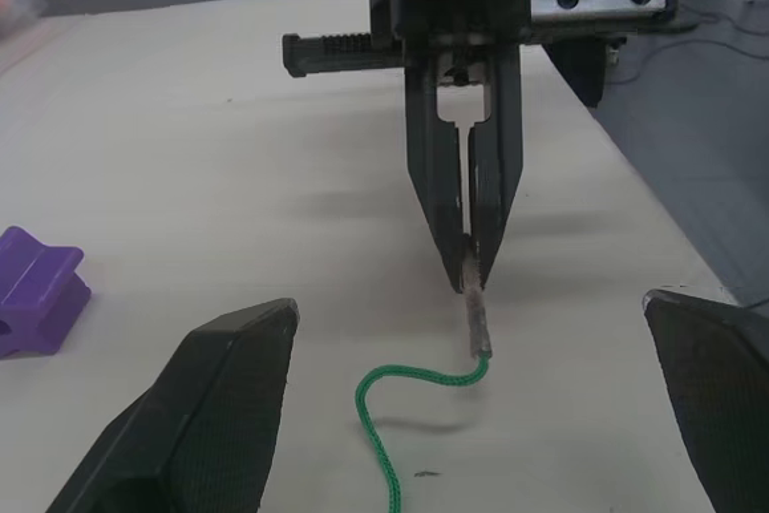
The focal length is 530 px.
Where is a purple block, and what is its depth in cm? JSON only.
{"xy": [43, 293], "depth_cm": 16.6}
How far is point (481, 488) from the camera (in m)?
0.126
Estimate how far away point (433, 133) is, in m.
0.156
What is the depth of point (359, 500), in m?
0.126
